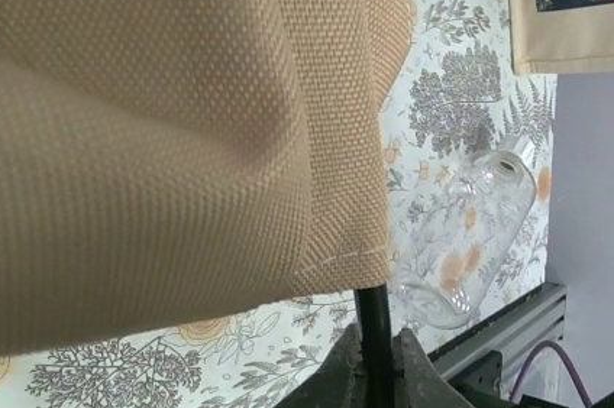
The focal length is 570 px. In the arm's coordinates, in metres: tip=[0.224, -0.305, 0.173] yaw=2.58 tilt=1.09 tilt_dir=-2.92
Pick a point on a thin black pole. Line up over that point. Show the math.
Thin black pole: at (372, 311)
Spot straight below the gripper: (77, 262)
Error right in the image ≈ -0.027 m (measured in the arm's xy plane; from this camera angle, the point appears right of the landing spot)
Error up in the image ≈ 0.016 m (measured in the arm's xy plane; from this camera angle, the point appears below the landing spot)
Image right, in the arm's axes = (cos(yaw), sin(yaw)) = (cos(2.58), sin(2.58)) = (-0.846, 0.533)
Image up, in the arm's axes = (-sin(yaw), cos(yaw)) = (-0.533, -0.846)
Move = error right · image right + error up · image up = -0.027 · (-0.846, 0.533) + 0.016 · (-0.533, -0.846) = (0.014, -0.028) m
Target = tip + move = (0.224, -0.305) + (0.014, -0.028) = (0.238, -0.333) m
Length of the move = √(0.014² + (-0.028)²) = 0.031 m
Already lined up (within 0.02 m)? 0.031 ≥ 0.02, so no
